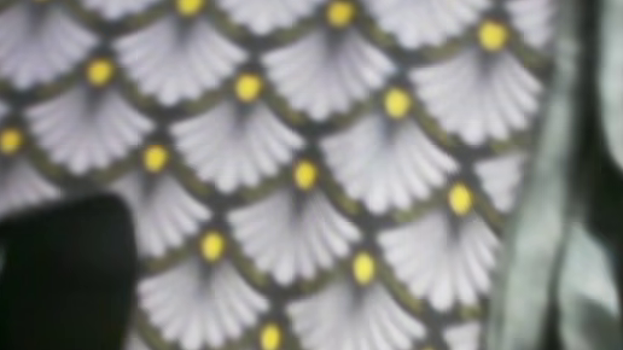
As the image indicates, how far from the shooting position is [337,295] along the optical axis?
6.01 inches

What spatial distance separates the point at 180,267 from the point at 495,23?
9.5cm

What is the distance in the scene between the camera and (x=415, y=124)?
0.157 m

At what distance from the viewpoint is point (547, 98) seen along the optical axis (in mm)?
152

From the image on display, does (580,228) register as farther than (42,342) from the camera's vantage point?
Yes

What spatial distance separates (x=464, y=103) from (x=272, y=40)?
0.049 meters

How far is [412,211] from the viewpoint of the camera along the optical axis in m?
0.154

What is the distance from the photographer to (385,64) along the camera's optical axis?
6.36 inches

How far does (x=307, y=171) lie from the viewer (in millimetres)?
160

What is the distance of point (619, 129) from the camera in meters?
0.129

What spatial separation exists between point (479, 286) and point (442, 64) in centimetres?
5.3

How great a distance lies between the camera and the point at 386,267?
0.152 metres

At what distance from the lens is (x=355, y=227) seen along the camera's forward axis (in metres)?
0.155

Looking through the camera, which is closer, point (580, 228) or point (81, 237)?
point (81, 237)

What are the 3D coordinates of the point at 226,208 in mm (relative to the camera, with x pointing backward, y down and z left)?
(-163, 8, 20)

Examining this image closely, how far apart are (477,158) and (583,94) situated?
27 millimetres

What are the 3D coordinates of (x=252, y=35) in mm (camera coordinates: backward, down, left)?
(-170, -33, 14)

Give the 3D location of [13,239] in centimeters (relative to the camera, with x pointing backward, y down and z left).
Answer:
(-7.8, 0.8, 3.3)

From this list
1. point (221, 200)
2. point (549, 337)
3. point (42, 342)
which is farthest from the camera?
point (221, 200)

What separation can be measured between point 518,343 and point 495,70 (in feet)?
0.211

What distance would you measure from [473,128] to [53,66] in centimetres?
10.6

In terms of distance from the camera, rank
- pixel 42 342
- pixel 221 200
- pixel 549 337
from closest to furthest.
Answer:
1. pixel 42 342
2. pixel 549 337
3. pixel 221 200

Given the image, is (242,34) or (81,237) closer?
(81,237)
